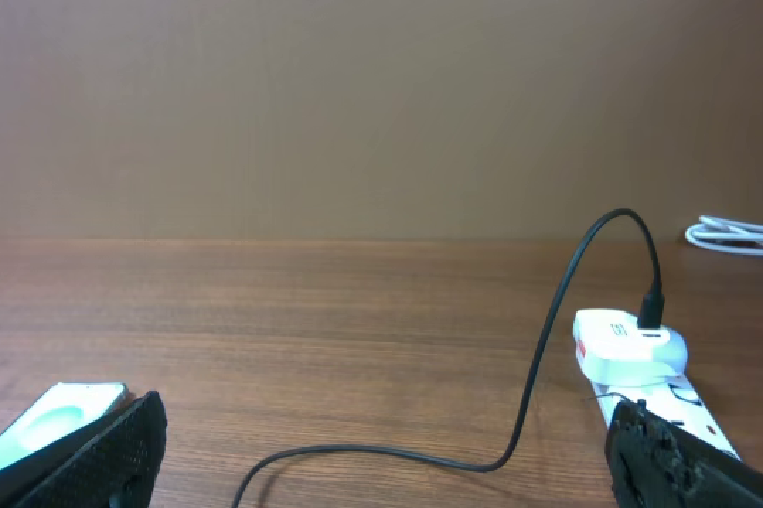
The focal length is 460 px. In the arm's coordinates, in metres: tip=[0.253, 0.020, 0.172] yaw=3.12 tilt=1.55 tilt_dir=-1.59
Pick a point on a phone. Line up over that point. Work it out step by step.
Phone: at (72, 403)
Going straight down, the gripper lands: below the image
Gap right in the image ≈ -0.257 m
Gap up in the image ≈ 0.200 m
Image right, in the arm's axes = (cos(yaw), sin(yaw)) = (cos(3.12), sin(3.12)) = (-1.000, 0.022)
Image up, in the arm's axes = (-sin(yaw), cos(yaw)) = (-0.022, -1.000)
Move = gap right * image right + gap up * image up = -0.257 * (-1.000, 0.022) + 0.200 * (-0.022, -1.000) = (0.253, -0.206) m
New position = tip + move = (0.253, 0.020) + (0.253, -0.206) = (0.506, -0.186) m
Distance to move = sqrt(0.253^2 + (-0.206)^2) = 0.326 m
Lined up to begin with (within 0.02 m)? 0.326 >= 0.02, so no
